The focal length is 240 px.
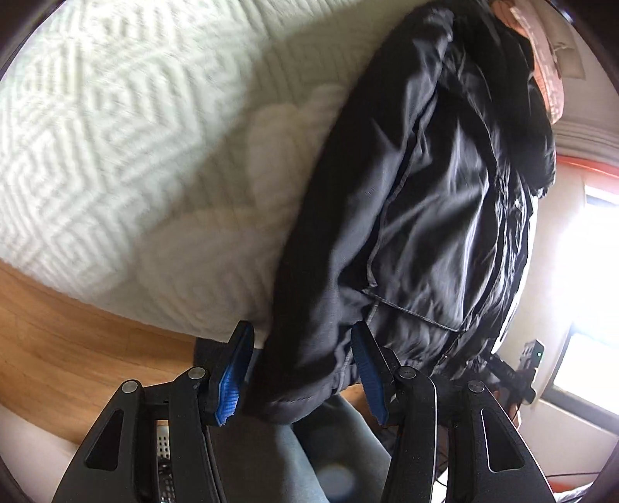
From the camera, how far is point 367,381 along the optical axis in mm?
88

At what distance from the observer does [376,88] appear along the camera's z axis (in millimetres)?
84

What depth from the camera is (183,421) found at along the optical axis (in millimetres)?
51

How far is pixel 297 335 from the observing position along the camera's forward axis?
0.105 meters

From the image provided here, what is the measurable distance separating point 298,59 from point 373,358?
0.139m

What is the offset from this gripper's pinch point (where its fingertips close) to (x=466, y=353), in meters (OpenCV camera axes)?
(0.200, 0.074, 0.103)

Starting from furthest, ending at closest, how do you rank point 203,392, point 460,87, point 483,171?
point 483,171 → point 460,87 → point 203,392

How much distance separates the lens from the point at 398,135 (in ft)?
0.280

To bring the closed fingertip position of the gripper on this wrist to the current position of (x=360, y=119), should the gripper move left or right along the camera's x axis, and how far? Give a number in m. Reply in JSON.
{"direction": "right", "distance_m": 0.024}

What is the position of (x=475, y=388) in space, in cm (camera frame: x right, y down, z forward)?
(6.1, 4.4, 6.1)

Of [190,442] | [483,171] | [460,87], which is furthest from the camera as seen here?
[483,171]

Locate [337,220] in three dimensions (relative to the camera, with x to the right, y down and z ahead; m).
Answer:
(0.013, -0.017, 0.092)

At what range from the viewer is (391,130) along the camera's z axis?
8.5cm

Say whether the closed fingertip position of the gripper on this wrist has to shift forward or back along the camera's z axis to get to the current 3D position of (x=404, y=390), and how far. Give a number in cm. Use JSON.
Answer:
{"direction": "back", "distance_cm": 6.3}

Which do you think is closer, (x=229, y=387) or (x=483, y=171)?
(x=229, y=387)

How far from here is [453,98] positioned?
0.353 ft

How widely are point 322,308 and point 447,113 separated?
139 millimetres

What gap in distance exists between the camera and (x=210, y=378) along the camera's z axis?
7.2cm

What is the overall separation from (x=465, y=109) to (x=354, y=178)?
12.1 cm

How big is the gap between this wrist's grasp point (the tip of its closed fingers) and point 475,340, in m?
0.243

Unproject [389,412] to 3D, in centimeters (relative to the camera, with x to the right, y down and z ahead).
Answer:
(2.7, 4.8, 6.3)

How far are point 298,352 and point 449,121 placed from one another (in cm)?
15.9

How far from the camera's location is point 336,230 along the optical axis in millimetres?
93

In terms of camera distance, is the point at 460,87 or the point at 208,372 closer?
the point at 208,372

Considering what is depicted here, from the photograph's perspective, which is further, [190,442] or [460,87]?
[460,87]
